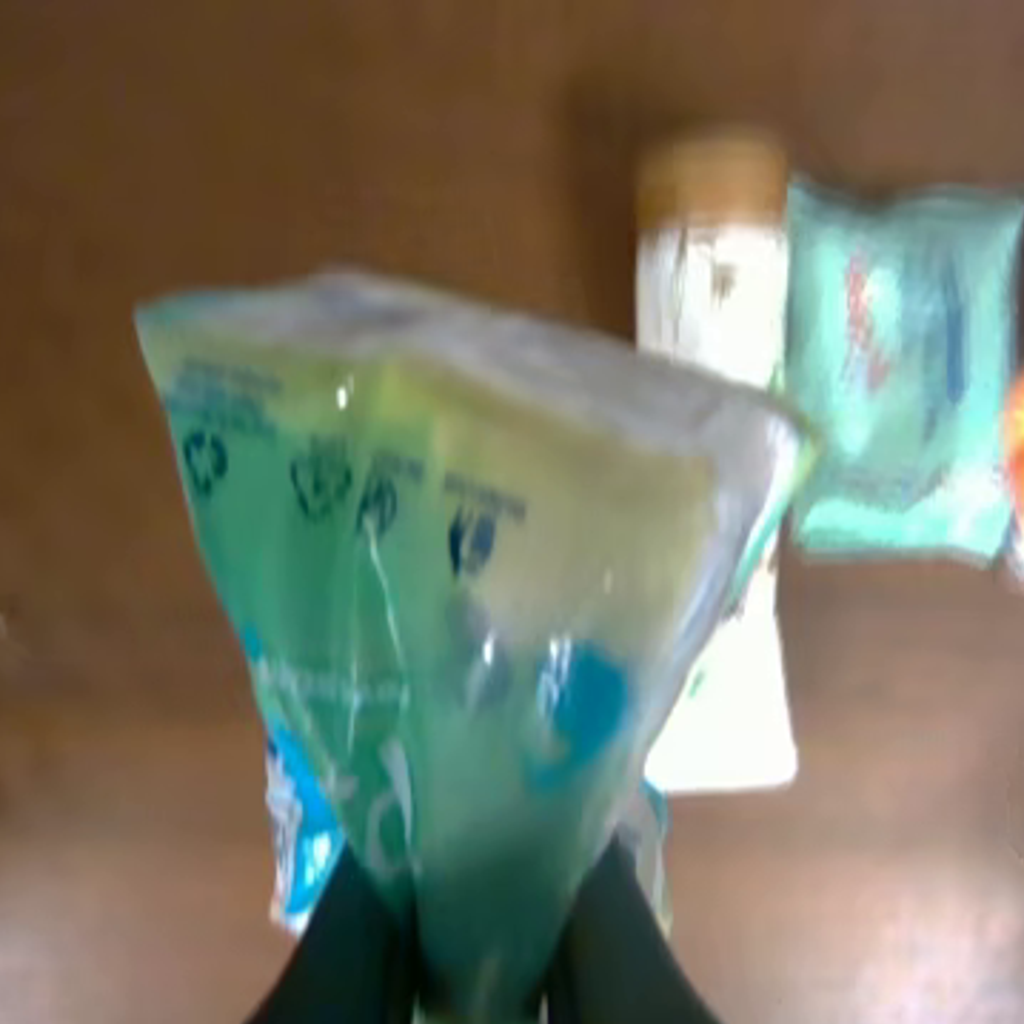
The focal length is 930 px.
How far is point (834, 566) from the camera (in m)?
0.341
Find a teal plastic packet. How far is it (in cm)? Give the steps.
Location: (905, 266)
Edge pixels: (889, 555), (908, 199)
Span in pixels = √((908 - 889)² + (555 - 199)²) = 357 px
True span ≈ 12.0 cm
Distance = focal length × true span / span in pixels = 930 × 12.0 / 357 = 31.3 cm
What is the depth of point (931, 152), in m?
0.330
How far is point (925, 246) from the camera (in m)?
0.298
